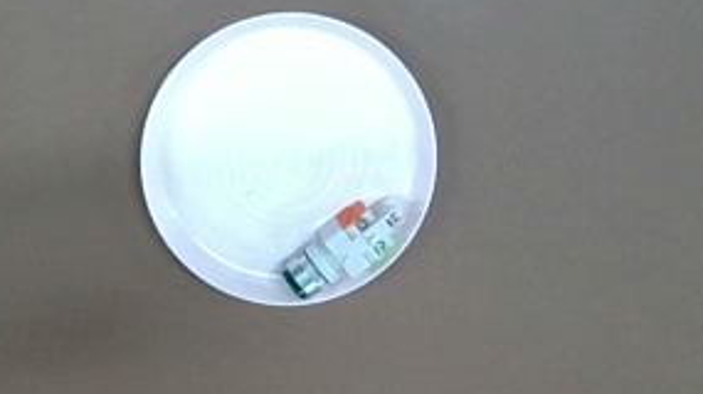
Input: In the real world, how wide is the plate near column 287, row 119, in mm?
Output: 185 mm
